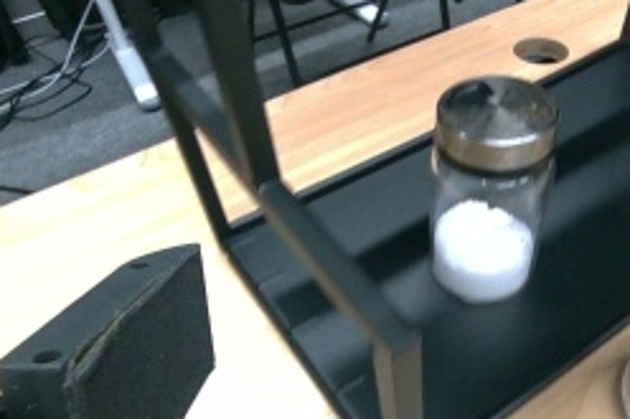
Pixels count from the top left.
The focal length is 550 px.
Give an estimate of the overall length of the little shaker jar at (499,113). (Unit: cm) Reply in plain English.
The span of the little shaker jar at (499,113) along its longest direction is 10.6 cm.

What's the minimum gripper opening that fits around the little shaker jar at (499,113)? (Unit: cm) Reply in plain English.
The real-world width of the little shaker jar at (499,113) is close to 4.8 cm.

